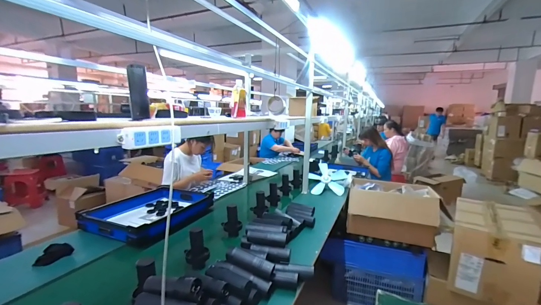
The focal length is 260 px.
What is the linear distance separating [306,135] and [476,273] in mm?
1340

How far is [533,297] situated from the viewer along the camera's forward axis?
1.336 meters

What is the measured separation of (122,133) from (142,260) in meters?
0.453

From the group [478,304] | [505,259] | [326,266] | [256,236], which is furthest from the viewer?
[326,266]

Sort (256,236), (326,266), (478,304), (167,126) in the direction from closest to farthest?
1. (167,126)
2. (256,236)
3. (478,304)
4. (326,266)

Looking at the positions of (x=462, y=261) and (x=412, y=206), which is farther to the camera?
(x=412, y=206)

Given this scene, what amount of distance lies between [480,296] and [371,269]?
61.0 centimetres

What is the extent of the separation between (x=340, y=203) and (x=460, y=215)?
75.6 cm

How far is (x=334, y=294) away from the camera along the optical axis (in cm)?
199.2

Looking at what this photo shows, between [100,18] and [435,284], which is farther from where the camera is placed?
[435,284]

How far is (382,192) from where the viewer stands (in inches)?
71.45

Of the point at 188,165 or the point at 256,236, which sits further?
the point at 188,165

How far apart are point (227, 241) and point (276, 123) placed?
715 millimetres

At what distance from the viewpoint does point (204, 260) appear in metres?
1.107

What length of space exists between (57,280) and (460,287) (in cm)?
197.5

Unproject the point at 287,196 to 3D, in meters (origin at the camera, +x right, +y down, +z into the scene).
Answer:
(0.134, 0.358, 2.133)

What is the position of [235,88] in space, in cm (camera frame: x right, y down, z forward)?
(-17.1, -31.5, 129.1)

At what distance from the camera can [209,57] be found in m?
2.221

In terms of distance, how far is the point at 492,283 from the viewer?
1409mm

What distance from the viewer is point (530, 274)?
1334 mm

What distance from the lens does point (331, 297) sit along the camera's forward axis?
6.624ft

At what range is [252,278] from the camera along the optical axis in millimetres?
919

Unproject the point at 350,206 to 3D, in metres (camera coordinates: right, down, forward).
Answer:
(0.566, 0.382, 1.855)
